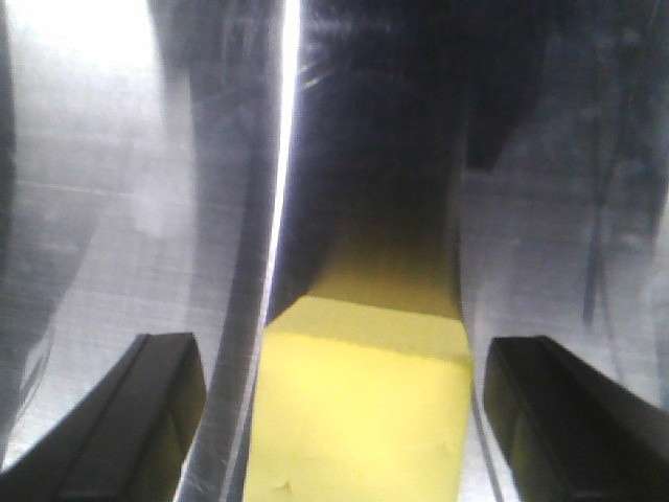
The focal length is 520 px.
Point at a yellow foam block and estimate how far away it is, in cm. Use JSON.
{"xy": [361, 408], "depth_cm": 12.0}
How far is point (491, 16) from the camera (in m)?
0.165
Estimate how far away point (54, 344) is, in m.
0.202
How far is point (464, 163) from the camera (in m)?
0.171
